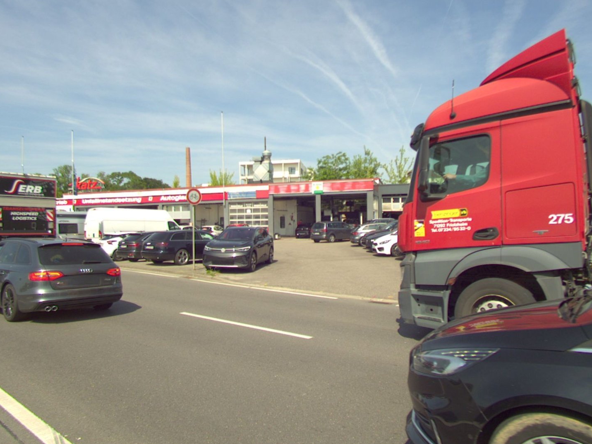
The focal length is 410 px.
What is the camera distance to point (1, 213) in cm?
1564

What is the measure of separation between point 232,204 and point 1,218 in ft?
81.2

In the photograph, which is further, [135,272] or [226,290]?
[226,290]

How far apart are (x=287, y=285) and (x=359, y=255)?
10058mm

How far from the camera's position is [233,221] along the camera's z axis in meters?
45.9

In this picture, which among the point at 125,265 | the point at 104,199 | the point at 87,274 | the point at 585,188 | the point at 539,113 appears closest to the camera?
the point at 585,188

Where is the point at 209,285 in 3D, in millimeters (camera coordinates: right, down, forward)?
(-2602, 1847, 12241)

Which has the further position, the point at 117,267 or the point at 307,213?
the point at 307,213

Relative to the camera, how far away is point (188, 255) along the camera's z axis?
1707 cm

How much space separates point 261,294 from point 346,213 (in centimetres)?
4467

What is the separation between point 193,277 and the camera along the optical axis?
44.8 ft

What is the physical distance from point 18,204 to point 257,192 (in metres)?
24.0

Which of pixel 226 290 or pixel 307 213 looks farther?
pixel 307 213

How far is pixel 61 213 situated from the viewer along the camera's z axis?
17.4m

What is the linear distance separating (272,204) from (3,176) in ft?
80.9

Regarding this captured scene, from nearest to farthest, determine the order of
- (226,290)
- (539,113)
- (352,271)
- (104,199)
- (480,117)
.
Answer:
(539,113) < (480,117) < (226,290) < (352,271) < (104,199)

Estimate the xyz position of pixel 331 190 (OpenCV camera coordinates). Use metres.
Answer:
(3.10, -2.69, 36.81)

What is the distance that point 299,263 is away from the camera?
18248 mm

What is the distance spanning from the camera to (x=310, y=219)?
1929 inches

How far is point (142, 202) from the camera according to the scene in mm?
42557

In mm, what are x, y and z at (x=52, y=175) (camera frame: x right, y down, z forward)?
(-10441, -1919, 17209)

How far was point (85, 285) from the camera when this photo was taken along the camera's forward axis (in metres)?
6.30

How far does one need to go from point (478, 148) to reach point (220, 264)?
424 inches
